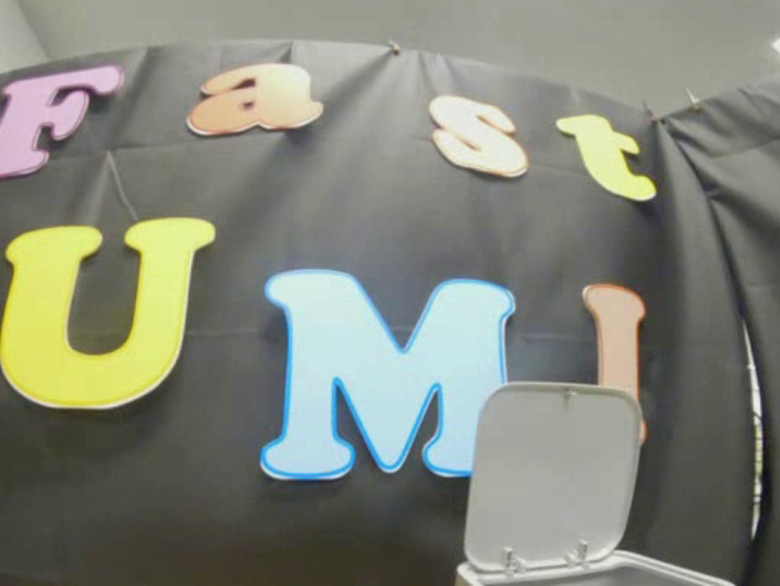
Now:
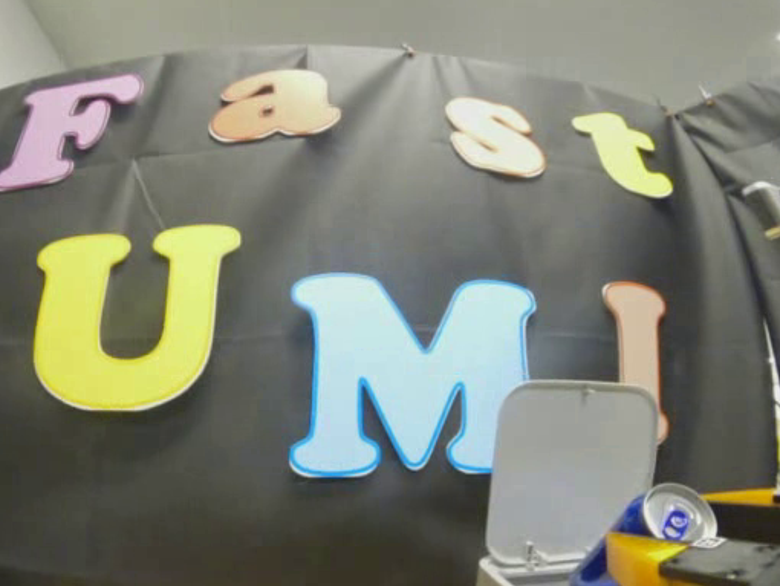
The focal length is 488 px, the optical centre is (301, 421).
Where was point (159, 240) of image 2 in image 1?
[131, 233]
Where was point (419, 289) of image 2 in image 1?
[397, 288]
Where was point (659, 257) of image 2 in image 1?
[641, 261]
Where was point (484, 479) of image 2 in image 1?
[462, 483]
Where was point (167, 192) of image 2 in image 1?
[141, 184]
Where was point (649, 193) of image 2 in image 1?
[632, 196]
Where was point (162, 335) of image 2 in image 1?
[132, 331]
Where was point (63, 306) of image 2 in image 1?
[31, 300]
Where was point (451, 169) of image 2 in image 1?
[433, 166]
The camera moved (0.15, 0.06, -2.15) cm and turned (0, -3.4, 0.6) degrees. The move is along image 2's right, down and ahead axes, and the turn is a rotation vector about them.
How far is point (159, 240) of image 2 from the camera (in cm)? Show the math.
Same point in image 1: (131, 233)
Lens distortion: too large to triangulate
Estimated depth ≈ 79.0 cm
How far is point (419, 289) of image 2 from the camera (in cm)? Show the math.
Same point in image 1: (397, 288)
Lens distortion: too large to triangulate
Estimated depth ≈ 80.6 cm
